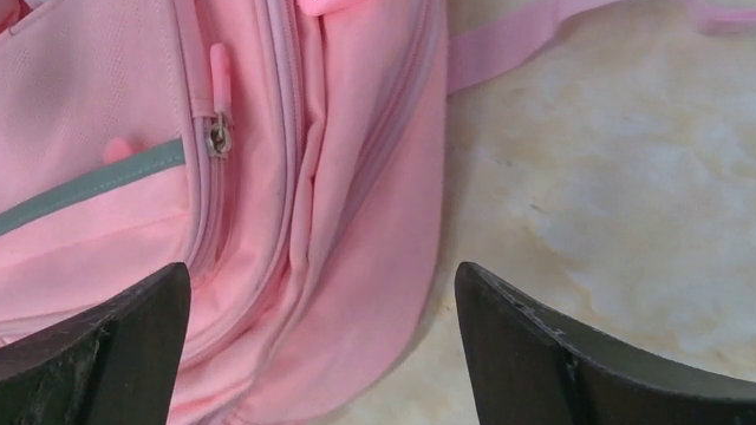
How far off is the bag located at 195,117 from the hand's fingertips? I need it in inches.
3.2
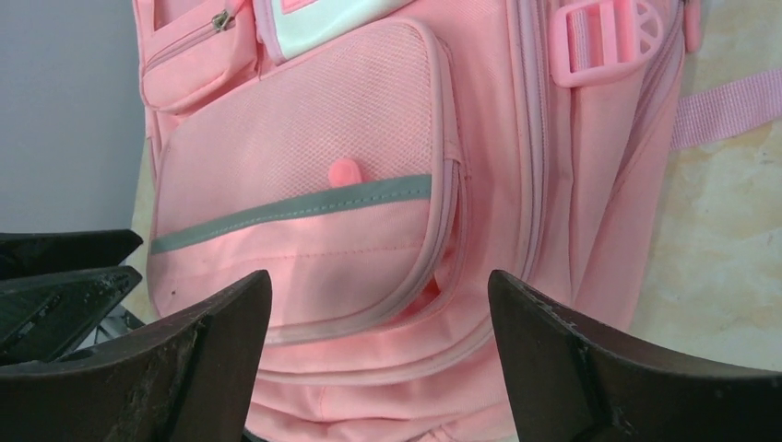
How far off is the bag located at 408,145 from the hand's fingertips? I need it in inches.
2.1
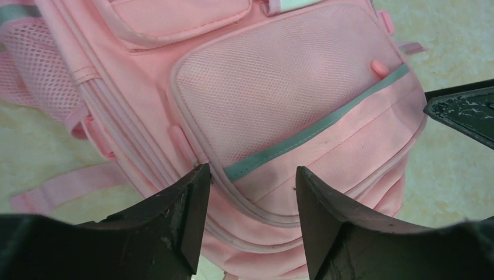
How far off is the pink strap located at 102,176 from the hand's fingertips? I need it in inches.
6.6
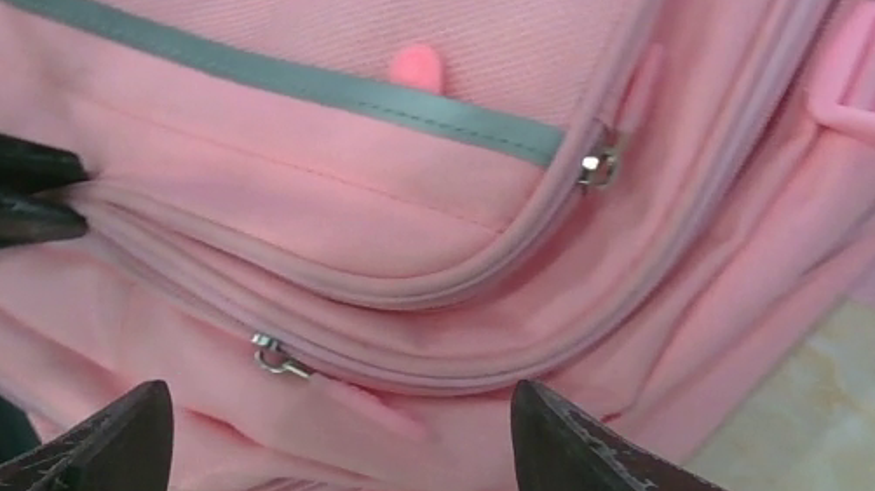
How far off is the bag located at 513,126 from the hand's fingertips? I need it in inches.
3.2
